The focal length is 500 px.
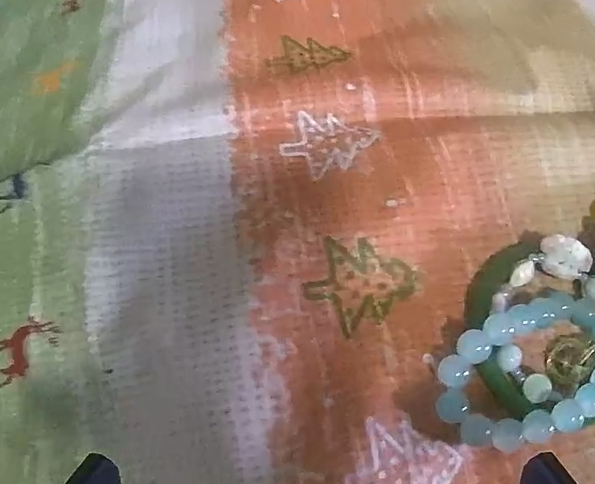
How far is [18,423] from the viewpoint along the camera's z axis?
6.32 inches

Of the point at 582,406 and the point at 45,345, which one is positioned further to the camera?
the point at 45,345

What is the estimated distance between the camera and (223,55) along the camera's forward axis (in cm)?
24.2

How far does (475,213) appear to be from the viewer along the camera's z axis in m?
0.189

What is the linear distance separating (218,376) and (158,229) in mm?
65

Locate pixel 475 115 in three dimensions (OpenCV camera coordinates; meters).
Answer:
(0.080, -0.060, 0.211)

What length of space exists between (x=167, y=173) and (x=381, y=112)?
96mm

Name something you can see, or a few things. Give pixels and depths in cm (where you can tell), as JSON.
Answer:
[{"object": "light blue bead bracelet", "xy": [481, 392]}, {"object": "green bangle", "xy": [478, 294]}, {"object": "striped cloth", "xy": [167, 275], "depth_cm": 18.2}]

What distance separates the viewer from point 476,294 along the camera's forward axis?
0.173m

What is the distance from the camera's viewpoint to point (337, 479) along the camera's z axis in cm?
14.3

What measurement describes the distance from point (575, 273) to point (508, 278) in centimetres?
2.9

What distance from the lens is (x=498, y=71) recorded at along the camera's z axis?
8.81 inches

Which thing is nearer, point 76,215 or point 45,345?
point 45,345

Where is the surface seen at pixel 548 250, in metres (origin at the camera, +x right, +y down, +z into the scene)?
(0.095, 0.000, 0.171)

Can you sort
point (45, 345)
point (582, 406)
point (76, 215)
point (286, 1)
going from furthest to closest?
point (286, 1)
point (76, 215)
point (45, 345)
point (582, 406)

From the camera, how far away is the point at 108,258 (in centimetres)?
18.7

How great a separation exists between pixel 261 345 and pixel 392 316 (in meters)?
0.047

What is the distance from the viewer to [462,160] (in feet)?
0.656
